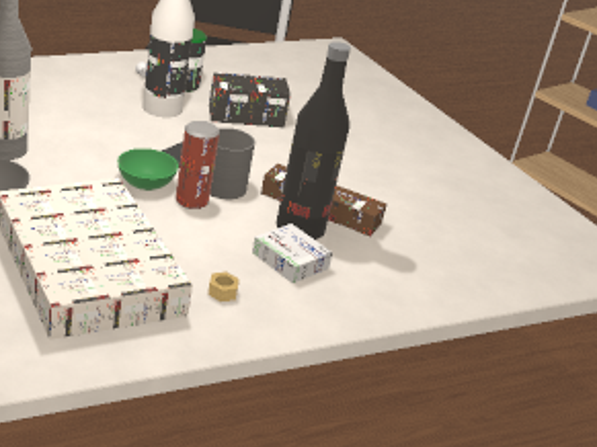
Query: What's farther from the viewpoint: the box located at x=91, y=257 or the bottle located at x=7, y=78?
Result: The bottle
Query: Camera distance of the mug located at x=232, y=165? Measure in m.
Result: About 1.50 m
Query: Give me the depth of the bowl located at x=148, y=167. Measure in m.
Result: About 1.55 m
